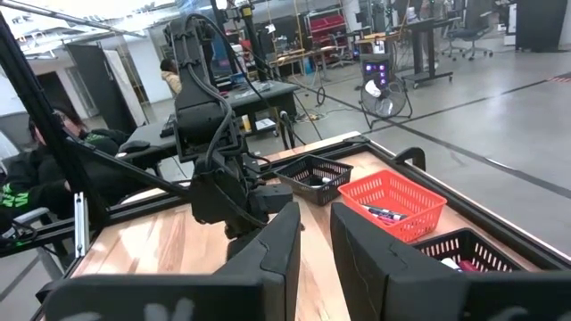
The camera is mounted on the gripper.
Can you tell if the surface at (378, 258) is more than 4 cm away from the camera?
Yep
